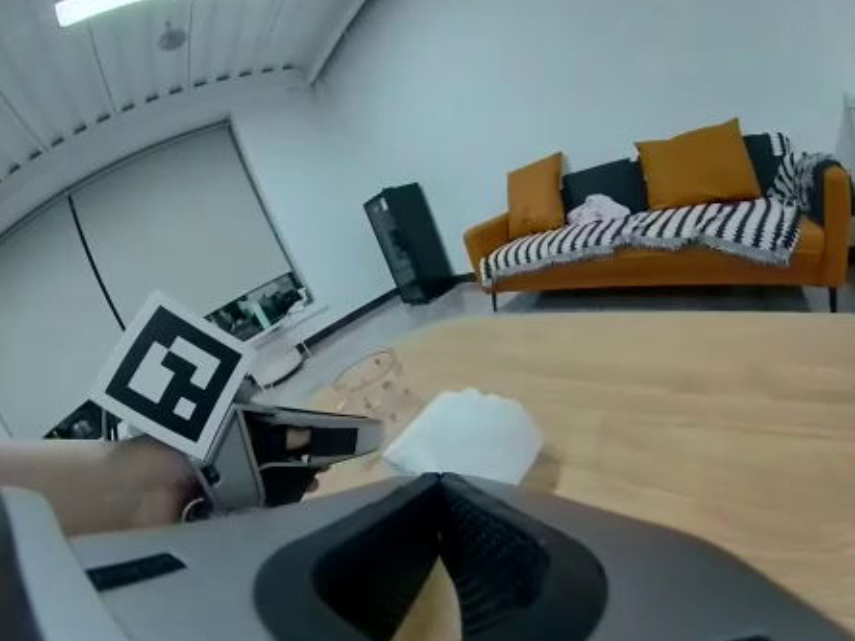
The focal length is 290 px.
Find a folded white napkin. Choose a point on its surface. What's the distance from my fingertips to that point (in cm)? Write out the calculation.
Where the fingertips would meet: at (426, 471), depth: about 10.7 cm
Folded white napkin: at (469, 434), depth: about 23.2 cm
Forward = object depth - fingertip depth = 23.2 - 10.7 = 12.5 cm
Right of the fingertips: about 2.8 cm
Down from the fingertips: about 2.9 cm
Total distance = sqrt(forward^2 + right^2 + down^2) = sqrt(12.5^2 + 2.8^2 + 2.9^2) = 13.1 cm
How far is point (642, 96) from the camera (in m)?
1.05
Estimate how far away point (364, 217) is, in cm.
303.0
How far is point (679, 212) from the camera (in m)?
0.96
